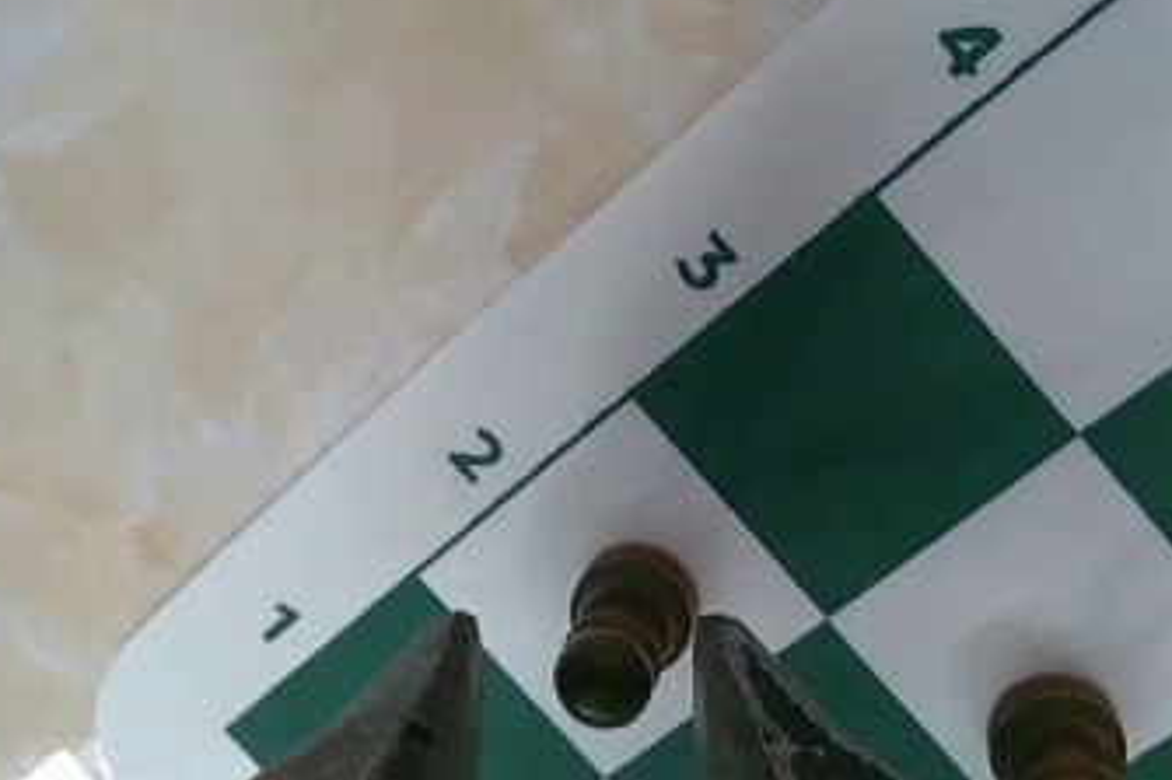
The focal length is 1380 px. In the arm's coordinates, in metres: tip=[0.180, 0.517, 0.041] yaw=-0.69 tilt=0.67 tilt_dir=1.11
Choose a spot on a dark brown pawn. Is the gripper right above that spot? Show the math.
Dark brown pawn: at (634, 603)
Spot straight below the gripper: (588, 645)
Offset right in the image ≈ 0.003 m
Offset up in the image ≈ 0.001 m
Image right, in the arm's axes = (cos(yaw), sin(yaw)) = (cos(-0.69), sin(-0.69)) = (0.771, -0.637)
Image up, in the arm's axes = (-sin(yaw), cos(yaw)) = (0.637, 0.771)
Move = offset right * image right + offset up * image up = 0.003 * (0.771, -0.637) + 0.001 * (0.637, 0.771) = (0.003, -0.001) m
New position = tip + move = (0.180, 0.517) + (0.003, -0.001) = (0.183, 0.516) m
Length of the move = sqrt(0.003^2 + (-0.001)^2) = 0.003 m
Lined up (within 0.02 m)? 0.003 < 0.02, so yes
